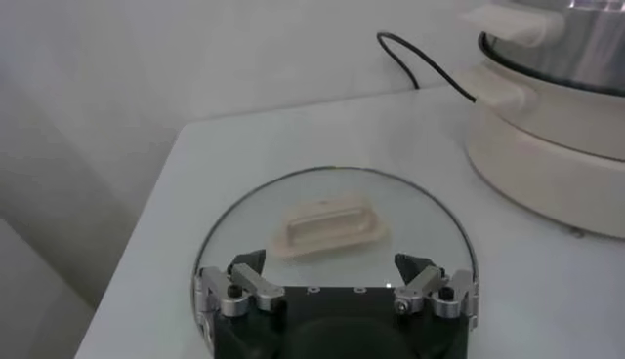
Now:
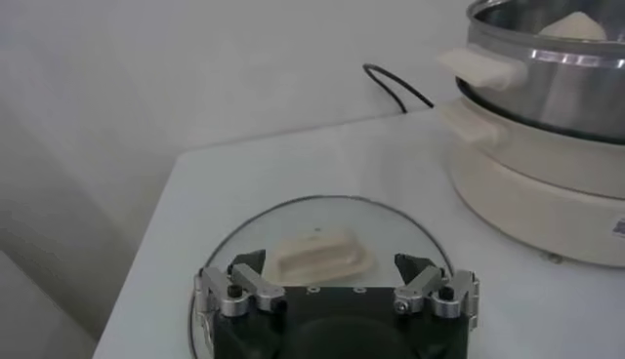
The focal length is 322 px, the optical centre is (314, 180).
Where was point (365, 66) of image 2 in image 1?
[379, 35]
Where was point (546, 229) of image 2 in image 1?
[570, 201]
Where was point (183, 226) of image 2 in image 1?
[186, 194]
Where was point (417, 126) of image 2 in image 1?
[430, 100]
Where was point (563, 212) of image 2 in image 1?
[591, 181]
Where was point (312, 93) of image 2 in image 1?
[323, 64]
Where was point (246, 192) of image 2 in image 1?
[252, 162]
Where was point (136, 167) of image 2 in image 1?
[138, 137]
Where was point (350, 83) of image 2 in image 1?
[362, 54]
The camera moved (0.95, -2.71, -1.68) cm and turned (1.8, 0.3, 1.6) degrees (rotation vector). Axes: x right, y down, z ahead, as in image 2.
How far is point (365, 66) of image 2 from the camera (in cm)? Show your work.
In image 1: (379, 35)
Lens distortion: small
Corrected for the turn = (379, 35) rotated by (-1.8, -0.3, -1.6) degrees = (373, 45)
Disparity in y = 45 - 66 = -21 px
Pixels from centre = 45 - 180 = -135 px
Depth = (focal length · move down - pixels from centre · move ahead) / disparity = (322 · (-2.71) - (-135) · (-1.68)) / (-21) = (-872.62 - 226.8) / (-21) = -1099.42 / (-21) = 52.4 cm
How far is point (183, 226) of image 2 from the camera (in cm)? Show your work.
In image 1: (186, 194)
Lens distortion: small
Corrected for the turn = (186, 194) rotated by (-1.8, -0.3, -1.6) degrees = (184, 208)
Disparity in y = 208 - 226 = -18 px
Pixels from centre = 208 - 180 = 28 px
Depth = (focal length · move down - pixels from centre · move ahead) / disparity = (322 · (-2.71) - 28 · (-1.68)) / (-18) = (-872.62 - (-47.04)) / (-18) = -825.58 / (-18) = 45.9 cm
